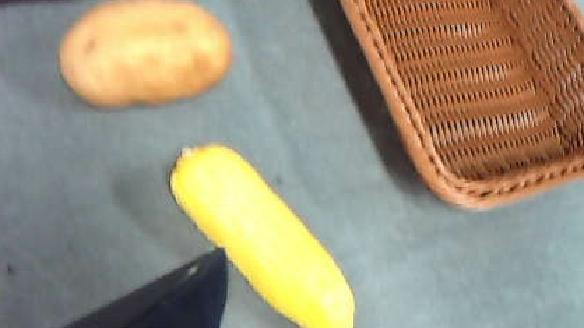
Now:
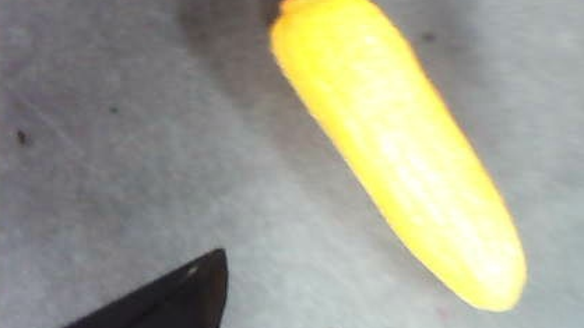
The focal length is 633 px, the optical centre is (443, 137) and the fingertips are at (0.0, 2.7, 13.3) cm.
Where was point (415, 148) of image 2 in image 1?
[267, 227]
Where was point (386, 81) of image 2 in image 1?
[245, 189]
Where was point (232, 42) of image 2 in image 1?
[146, 199]
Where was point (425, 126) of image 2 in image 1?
[272, 214]
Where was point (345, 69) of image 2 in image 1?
[217, 185]
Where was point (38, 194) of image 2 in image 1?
[21, 304]
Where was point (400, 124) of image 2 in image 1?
[255, 213]
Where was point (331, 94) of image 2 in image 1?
[210, 203]
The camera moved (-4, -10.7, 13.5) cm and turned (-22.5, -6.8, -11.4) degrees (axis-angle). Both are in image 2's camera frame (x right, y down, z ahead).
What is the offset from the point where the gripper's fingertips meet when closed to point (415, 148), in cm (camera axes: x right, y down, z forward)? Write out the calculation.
In image 1: (267, 227)
Lens distortion: small
With the camera's turn undone = (267, 227) rotated by (22.5, 6.8, 11.4) degrees = (353, -53)
Disparity in y = -53 - 148 = -201 px
Pixels from centre = -53 - 137 = -190 px
Depth = (focal length × move down - pixels from centre × move ahead) / disparity = (633 × (-10.7) - (-190) × 13.5) / (-201) = (-6773.1 - (-2565)) / (-201) = -4208.1 / (-201) = 20.9 cm
Right of the camera = (x - centre x) × depth / focal length = (415 - 443) × 20.9 / 633 = -0.9 cm
Down from the camera = (y - centre y) × depth / focal length = (148 - 137) × 20.9 / 633 = 0.4 cm
From the fingertips = (right, down, depth) - fingertips = (-0.9, 0.4, 20.9) - (0.0, 2.7, 13.3) = (-0.9, -2.3, 7.6) cm
Would the fingertips close on that exact spot? no
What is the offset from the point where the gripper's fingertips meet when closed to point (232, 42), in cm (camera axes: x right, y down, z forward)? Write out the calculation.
In image 1: (146, 199)
Lens distortion: small
With the camera's turn undone = (146, 199) rotated by (22.5, 6.8, 11.4) degrees = (238, -106)
Disparity in y = -106 - 42 = -148 px
Pixels from centre = -106 - 137 = -243 px
Depth = (focal length × move down - pixels from centre × move ahead) / disparity = (633 × (-10.7) - (-243) × 13.5) / (-148) = (-6773.1 - (-3280.5)) / (-148) = -3492.6 / (-148) = 23.6 cm
Right of the camera = (x - centre x) × depth / focal length = (232 - 443) × 23.6 / 633 = -7.9 cm
Down from the camera = (y - centre y) × depth / focal length = (42 - 137) × 23.6 / 633 = -3.5 cm
From the fingertips = (right, down, depth) - fingertips = (-7.9, -3.5, 23.6) - (0.0, 2.7, 13.3) = (-7.9, -6.2, 10.3) cm
Would the fingertips close on that exact spot? no
